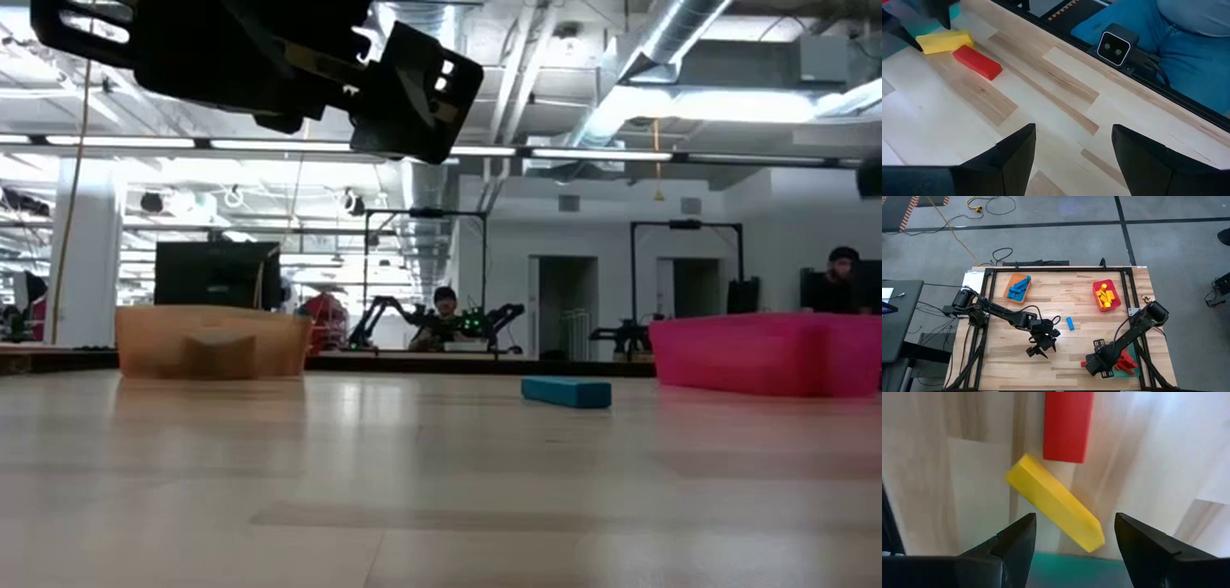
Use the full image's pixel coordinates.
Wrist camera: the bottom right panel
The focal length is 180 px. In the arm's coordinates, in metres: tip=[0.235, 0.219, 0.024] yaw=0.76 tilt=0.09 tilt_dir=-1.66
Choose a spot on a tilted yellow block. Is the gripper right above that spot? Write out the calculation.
Tilted yellow block: pixel (1055, 502)
Going straight down, the gripper lands at: (1075, 520)
Offset right in the image ≈ -0.012 m
Offset up in the image ≈ 0.011 m
Image right, in the arm's axes = (cos(yaw), sin(yaw)) = (cos(0.76), sin(0.76)) = (0.725, 0.689)
Image up, in the arm's axes = (-sin(yaw), cos(yaw)) = (-0.689, 0.725)
Move = offset right × image right + offset up × image up = -0.012 × (0.725, 0.689) + 0.011 × (-0.689, 0.725) = (-0.016, 0.000) m
New position = tip + move = (0.235, 0.219) + (-0.016, 0.000) = (0.219, 0.219) m
Distance to move = √((-0.016)² + 0.000²) = 0.016 m
Lined up (within 0.02 m)? 0.016 < 0.02, so yes
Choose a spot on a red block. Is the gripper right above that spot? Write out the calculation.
Red block: pixel (1068, 426)
Going straight down, the gripper lands at: (1075, 520)
Offset right in the image ≈ -0.006 m
Offset up in the image ≈ 0.054 m
Image right, in the arm's axes = (cos(yaw), sin(yaw)) = (cos(0.76), sin(0.76)) = (0.725, 0.689)
Image up, in the arm's axes = (-sin(yaw), cos(yaw)) = (-0.689, 0.725)
Move = offset right × image right + offset up × image up = -0.006 × (0.725, 0.689) + 0.054 × (-0.689, 0.725) = (-0.042, 0.035) m
New position = tip + move = (0.235, 0.219) + (-0.042, 0.035) = (0.193, 0.254) m
Distance to move = √((-0.042)² + 0.035²) = 0.055 m
Lined up (within 0.02 m)? 0.055 ≥ 0.02, so no
